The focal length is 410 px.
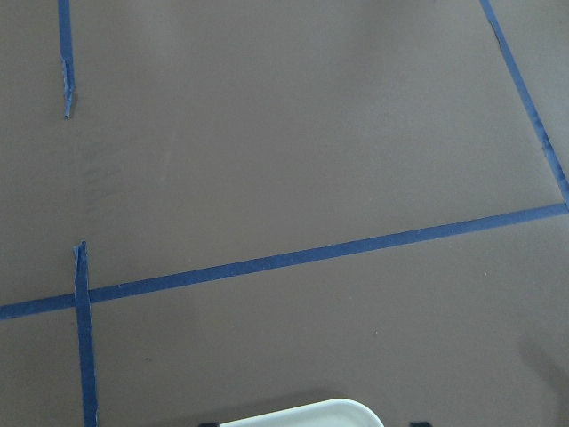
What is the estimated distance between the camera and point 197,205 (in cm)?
32.4

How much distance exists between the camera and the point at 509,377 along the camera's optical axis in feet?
1.010

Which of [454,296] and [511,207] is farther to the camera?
[511,207]

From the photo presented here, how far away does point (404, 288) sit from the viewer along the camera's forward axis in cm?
32.0

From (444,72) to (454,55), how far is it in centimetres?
2.3

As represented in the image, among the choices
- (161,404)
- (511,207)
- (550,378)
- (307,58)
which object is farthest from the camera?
(307,58)

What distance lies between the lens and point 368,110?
1.189 feet

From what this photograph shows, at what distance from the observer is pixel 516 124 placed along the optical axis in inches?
14.66

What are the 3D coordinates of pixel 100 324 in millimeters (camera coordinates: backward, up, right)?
(-292, -77, -131)

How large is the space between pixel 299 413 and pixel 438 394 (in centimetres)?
10.3

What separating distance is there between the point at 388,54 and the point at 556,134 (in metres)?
0.168

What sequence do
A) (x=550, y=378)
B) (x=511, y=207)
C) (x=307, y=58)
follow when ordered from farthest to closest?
(x=307, y=58) > (x=511, y=207) > (x=550, y=378)

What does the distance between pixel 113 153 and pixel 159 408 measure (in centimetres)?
19.4

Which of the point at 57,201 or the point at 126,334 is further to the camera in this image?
the point at 57,201

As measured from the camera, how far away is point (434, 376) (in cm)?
30.3

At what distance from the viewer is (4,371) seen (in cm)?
27.8

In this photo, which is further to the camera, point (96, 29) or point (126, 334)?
point (96, 29)

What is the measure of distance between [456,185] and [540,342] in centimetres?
13.8

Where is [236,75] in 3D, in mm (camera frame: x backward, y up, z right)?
(-360, 123, -42)

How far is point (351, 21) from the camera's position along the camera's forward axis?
388 millimetres

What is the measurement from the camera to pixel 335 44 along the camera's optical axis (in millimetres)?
379

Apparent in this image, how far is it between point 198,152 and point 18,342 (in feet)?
0.613

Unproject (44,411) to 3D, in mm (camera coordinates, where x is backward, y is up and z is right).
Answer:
(-274, -130, -160)
